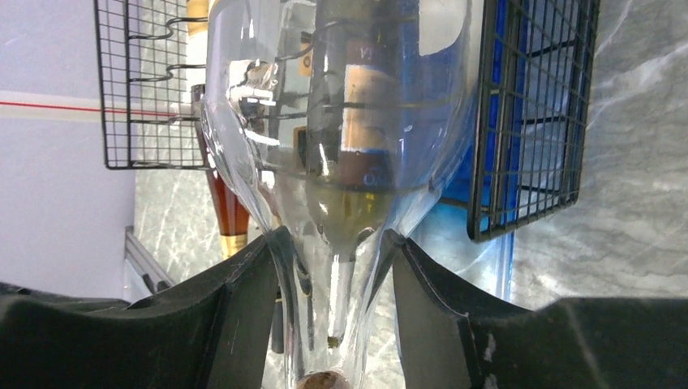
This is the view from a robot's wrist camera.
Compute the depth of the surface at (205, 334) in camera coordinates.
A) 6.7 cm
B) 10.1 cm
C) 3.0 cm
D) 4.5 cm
A
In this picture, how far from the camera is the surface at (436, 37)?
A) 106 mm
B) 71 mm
A
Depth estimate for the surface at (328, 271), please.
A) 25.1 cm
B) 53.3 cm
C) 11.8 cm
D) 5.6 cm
C
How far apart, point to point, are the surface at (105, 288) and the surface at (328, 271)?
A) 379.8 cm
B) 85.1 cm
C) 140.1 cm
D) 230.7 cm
B
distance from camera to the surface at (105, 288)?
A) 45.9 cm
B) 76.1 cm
B
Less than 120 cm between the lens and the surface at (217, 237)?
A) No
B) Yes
B
